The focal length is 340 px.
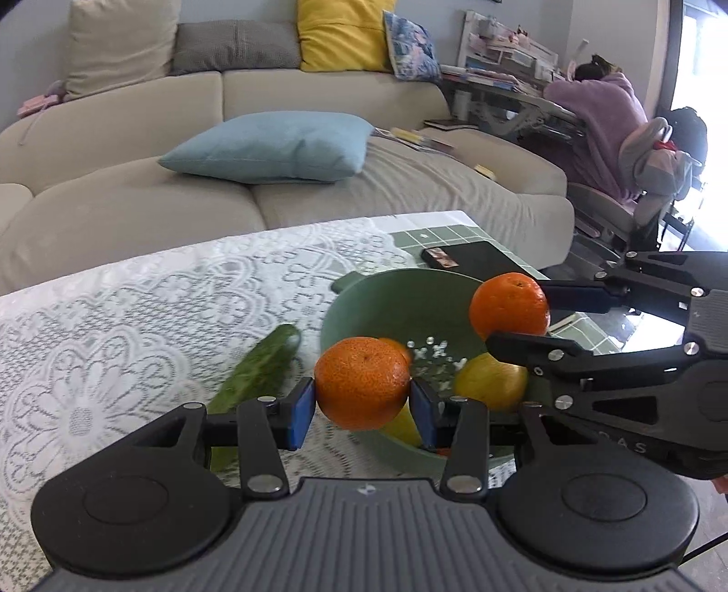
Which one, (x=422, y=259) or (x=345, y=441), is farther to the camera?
(x=422, y=259)

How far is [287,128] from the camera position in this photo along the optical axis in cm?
63.8

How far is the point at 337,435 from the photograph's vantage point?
262 millimetres

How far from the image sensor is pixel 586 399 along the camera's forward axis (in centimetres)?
10.1

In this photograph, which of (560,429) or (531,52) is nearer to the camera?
(560,429)

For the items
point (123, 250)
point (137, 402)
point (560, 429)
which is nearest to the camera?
point (560, 429)

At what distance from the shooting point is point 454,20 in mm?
1238

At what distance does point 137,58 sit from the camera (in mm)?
732

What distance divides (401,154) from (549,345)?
0.892 metres

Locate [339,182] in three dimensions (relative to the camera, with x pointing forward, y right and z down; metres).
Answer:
(0.698, -0.058, -0.262)

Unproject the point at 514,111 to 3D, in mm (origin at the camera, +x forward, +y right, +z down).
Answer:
(1297, 694, -902)

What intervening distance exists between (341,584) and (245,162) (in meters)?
0.715

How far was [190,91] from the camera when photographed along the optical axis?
87.0cm

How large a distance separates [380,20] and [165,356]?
144.5 cm

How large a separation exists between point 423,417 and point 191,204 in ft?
2.024

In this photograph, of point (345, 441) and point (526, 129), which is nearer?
point (345, 441)

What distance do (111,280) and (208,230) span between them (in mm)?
192

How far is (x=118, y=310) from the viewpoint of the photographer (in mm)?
334

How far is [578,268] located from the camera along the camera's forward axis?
4.323 feet

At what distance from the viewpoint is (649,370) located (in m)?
0.093

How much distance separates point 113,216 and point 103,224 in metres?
0.030

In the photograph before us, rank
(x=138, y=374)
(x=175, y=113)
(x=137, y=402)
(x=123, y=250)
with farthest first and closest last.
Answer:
(x=175, y=113) → (x=123, y=250) → (x=138, y=374) → (x=137, y=402)

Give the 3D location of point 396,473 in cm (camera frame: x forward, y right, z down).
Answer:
(23.8, 2.4, 13.0)
